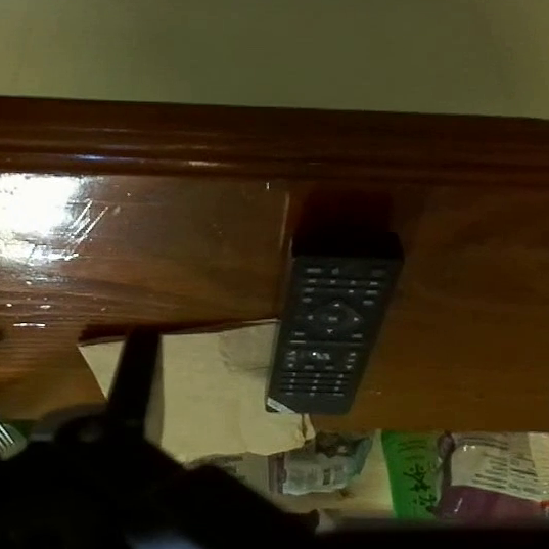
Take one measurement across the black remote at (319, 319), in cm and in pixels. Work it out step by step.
Physical size ≈ 5.3 cm
Endpoints: (282, 313), (378, 330)
Size in pixels = sqrt((378 - 282)^2 + (330 - 313)^2) = 97 px
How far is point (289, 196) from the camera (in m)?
0.36
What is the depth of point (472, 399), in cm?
51.6
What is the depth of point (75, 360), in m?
0.48
